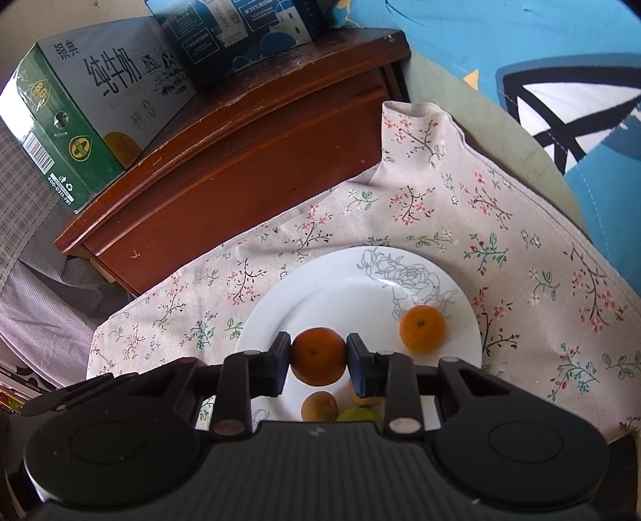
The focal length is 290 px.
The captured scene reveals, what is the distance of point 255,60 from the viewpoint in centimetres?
39.5

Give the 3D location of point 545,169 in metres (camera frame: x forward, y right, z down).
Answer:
(0.130, 0.135, -0.059)

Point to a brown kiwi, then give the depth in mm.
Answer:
(319, 406), 190 mm

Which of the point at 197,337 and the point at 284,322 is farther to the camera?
the point at 197,337

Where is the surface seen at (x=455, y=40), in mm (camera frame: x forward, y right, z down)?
(145, 97, -160)

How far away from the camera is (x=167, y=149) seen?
0.830 ft

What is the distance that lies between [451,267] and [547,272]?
0.087m

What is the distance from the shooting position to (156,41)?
1.100ft

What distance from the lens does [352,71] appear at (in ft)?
0.779

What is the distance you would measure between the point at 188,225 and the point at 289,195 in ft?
0.427

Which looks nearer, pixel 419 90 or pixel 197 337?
pixel 419 90

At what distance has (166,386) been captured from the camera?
3.03 inches

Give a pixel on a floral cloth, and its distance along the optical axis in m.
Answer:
[521,249], 0.192 m

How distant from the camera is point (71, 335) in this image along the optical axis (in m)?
0.482

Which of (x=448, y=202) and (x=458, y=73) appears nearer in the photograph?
(x=458, y=73)

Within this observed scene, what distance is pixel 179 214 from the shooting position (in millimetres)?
328

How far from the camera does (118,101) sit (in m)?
0.252

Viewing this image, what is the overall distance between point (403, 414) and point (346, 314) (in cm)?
19.2

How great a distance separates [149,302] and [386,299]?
33.3 cm

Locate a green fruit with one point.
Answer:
[358,414]
